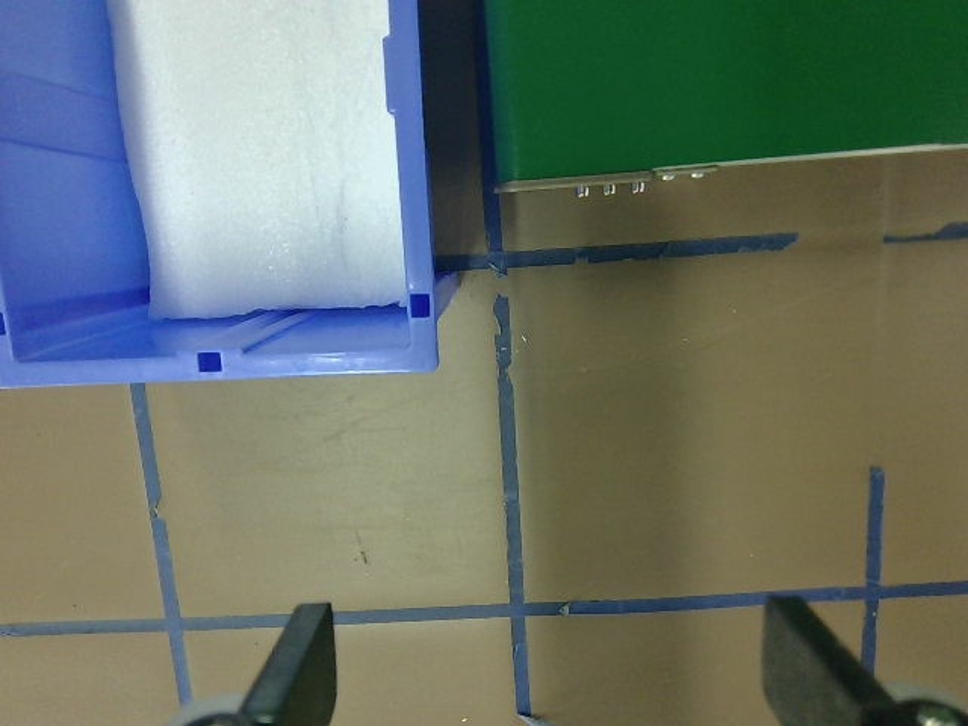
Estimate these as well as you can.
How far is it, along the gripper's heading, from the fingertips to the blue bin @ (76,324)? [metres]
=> 0.200 meters
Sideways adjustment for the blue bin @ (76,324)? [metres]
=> left: 0.222 meters
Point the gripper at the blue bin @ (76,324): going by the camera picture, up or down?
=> up
